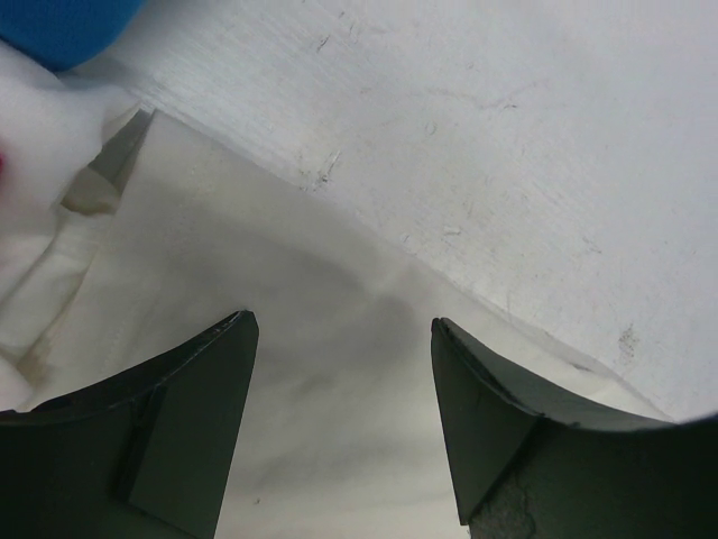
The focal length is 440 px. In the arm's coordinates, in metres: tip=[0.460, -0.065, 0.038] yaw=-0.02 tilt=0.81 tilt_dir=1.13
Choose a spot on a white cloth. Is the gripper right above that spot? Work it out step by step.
White cloth: at (56, 122)
Spot straight below the gripper: (322, 311)
Gap right in the image ≈ -0.072 m
Gap up in the image ≈ 0.057 m
Image right, in the arm's axes = (cos(yaw), sin(yaw)) = (cos(-0.02), sin(-0.02)) = (1.000, -0.020)
Image up, in the arm's axes = (-sin(yaw), cos(yaw)) = (0.020, 1.000)
Move = gap right × image right + gap up × image up = -0.072 × (1.000, -0.020) + 0.057 × (0.020, 1.000) = (-0.071, 0.058) m
Goal = tip + move = (0.460, -0.065) + (-0.071, 0.058) = (0.389, -0.007) m
Distance to move = √((-0.071)² + 0.058²) = 0.092 m
Lined up (within 0.02 m)? 0.092 ≥ 0.02, so no
